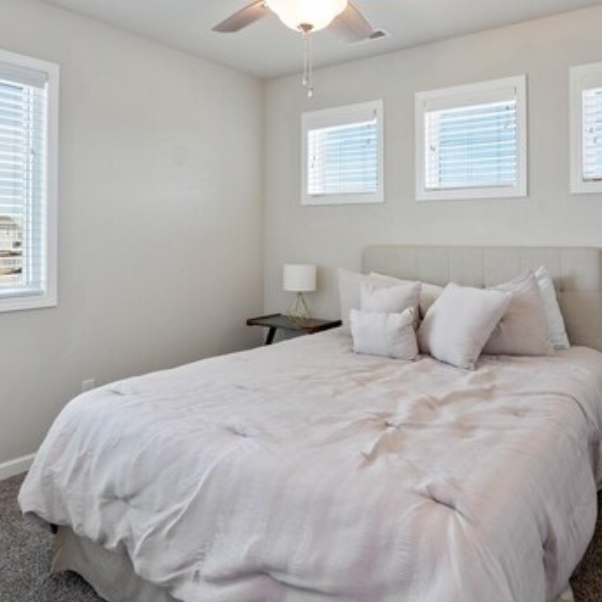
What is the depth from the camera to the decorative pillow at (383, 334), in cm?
293.2
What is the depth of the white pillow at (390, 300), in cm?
315.8
